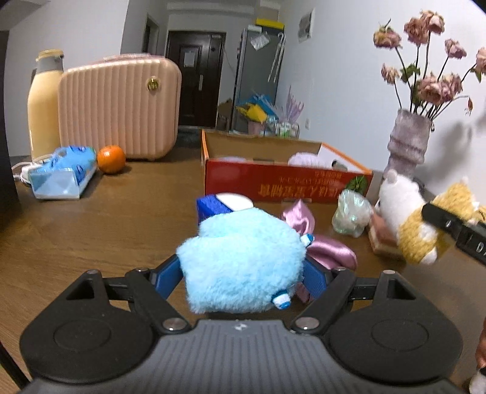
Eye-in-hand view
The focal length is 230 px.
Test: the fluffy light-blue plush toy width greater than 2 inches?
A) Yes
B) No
A

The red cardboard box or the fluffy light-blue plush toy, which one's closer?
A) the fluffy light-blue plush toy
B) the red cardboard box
A

